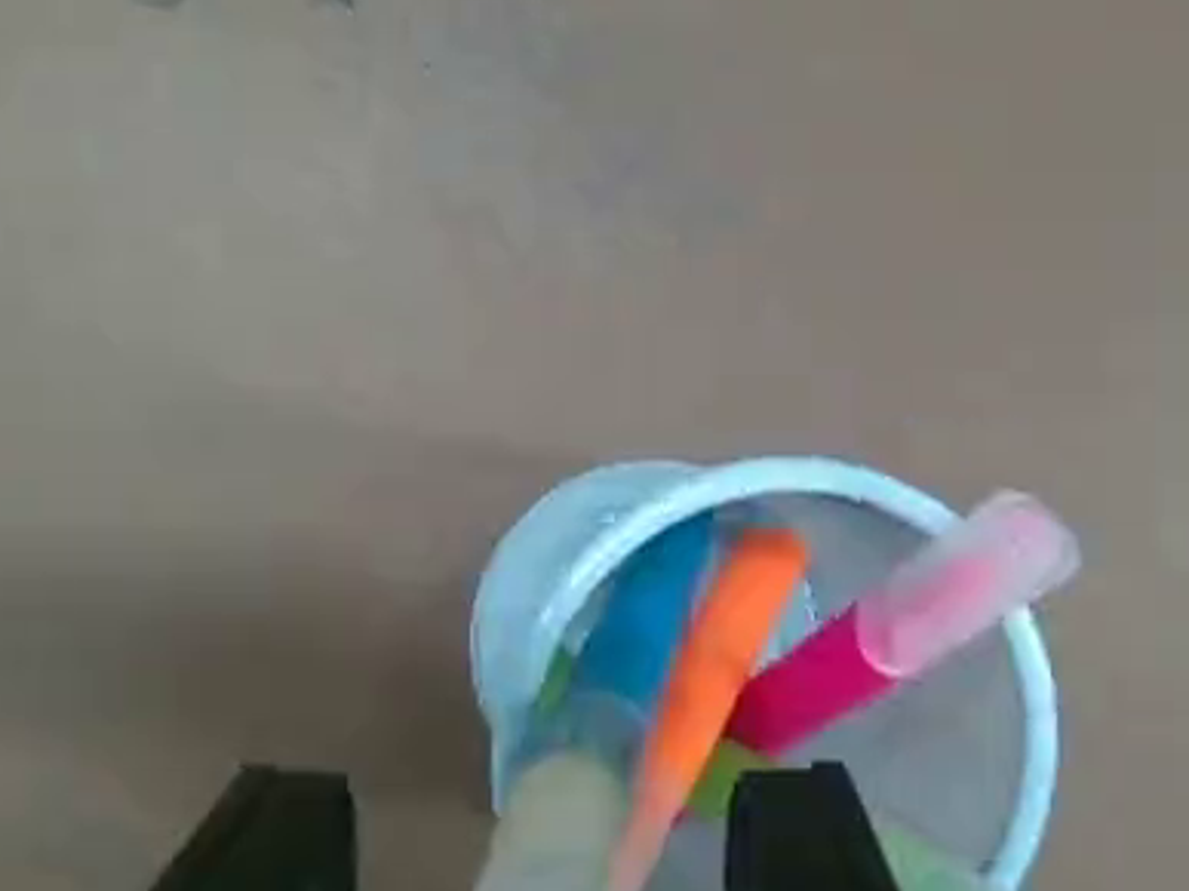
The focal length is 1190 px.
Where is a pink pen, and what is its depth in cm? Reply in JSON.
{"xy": [1006, 554], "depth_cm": 18.9}
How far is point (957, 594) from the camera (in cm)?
19.5
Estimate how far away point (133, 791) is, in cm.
24.9
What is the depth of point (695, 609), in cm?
19.3
